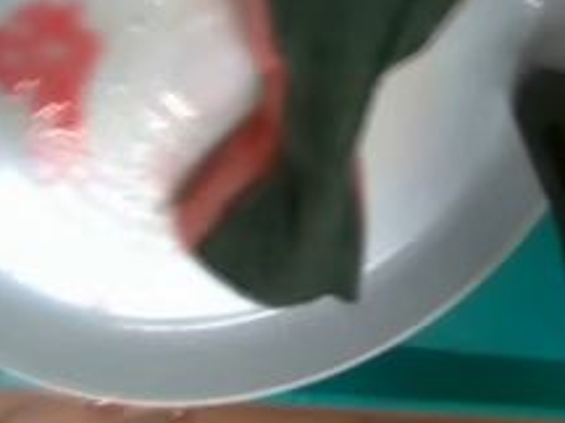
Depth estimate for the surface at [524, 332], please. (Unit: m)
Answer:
0.298 meters
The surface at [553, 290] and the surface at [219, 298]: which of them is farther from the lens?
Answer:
the surface at [553, 290]
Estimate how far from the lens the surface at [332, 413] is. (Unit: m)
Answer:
0.297 meters
